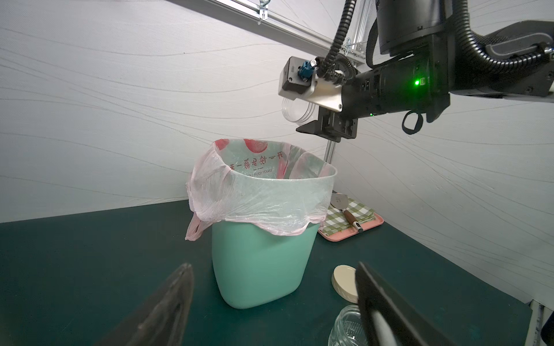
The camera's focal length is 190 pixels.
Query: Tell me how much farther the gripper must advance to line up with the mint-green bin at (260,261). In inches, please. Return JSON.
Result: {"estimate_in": 6.1}
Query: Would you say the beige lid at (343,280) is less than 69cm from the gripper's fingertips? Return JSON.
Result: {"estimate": true}
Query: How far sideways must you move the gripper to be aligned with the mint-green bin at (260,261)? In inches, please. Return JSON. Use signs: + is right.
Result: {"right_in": -0.8}
